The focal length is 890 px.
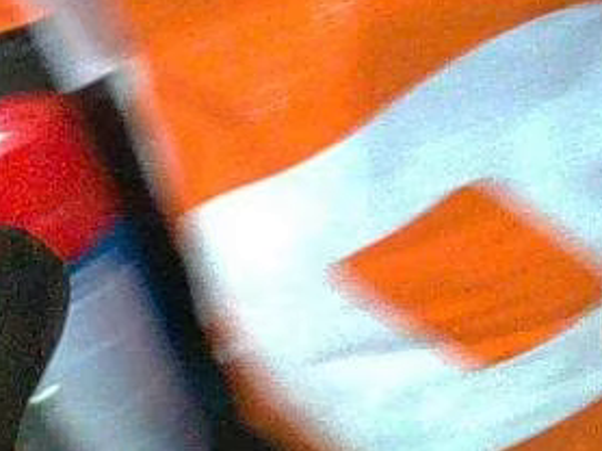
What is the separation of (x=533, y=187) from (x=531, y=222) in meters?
0.011

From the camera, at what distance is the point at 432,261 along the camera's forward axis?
0.868 ft

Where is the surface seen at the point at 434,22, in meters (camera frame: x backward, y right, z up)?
(-0.232, 0.034, 0.053)

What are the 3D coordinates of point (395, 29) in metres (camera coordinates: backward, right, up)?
(-0.233, 0.024, 0.051)

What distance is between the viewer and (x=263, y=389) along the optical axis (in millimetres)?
331

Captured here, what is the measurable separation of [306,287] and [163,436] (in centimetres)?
17.2

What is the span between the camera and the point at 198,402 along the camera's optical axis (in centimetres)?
42.2

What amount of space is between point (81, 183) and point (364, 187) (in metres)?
0.136

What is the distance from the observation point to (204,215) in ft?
0.954

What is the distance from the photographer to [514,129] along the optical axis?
0.249 meters

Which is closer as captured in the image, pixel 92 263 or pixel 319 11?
pixel 319 11

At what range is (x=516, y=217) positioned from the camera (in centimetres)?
26.1

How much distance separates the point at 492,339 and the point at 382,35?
0.341 feet

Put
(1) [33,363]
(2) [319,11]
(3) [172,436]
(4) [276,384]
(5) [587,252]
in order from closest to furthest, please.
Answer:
(1) [33,363] → (2) [319,11] → (5) [587,252] → (4) [276,384] → (3) [172,436]

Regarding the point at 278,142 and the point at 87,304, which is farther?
the point at 87,304

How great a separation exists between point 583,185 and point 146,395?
0.224m

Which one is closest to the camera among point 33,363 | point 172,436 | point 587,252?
point 33,363

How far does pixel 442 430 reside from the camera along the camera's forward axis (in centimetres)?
29.8

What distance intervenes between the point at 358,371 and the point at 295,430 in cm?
6.0

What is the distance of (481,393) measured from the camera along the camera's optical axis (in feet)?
0.949

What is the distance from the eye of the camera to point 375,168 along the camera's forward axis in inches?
9.89

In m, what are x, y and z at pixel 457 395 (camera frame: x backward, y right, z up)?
(-0.290, 0.050, -0.055)

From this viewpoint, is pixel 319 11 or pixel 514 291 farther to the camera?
pixel 514 291
